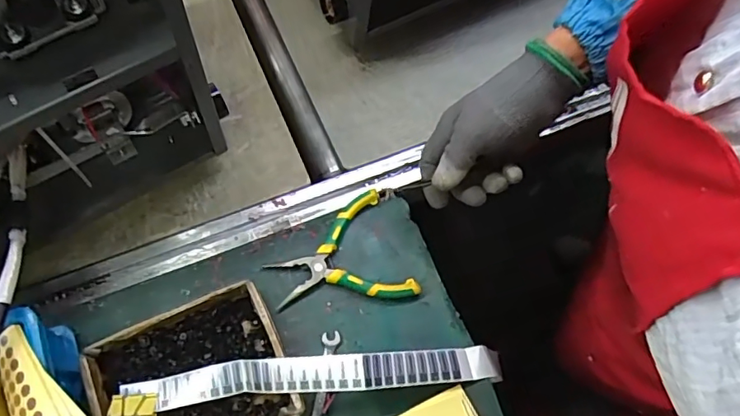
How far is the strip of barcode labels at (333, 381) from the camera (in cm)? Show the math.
Opposite edges: (119, 393), (496, 359)
True size ≈ 34.6 cm
Apparent size = √((496 − 119)² + (393 − 359)²) = 379 px
Focal length ≈ 530 px
Depth = focal length × true size / apparent size = 530 × 34.6 / 379 = 48.4 cm
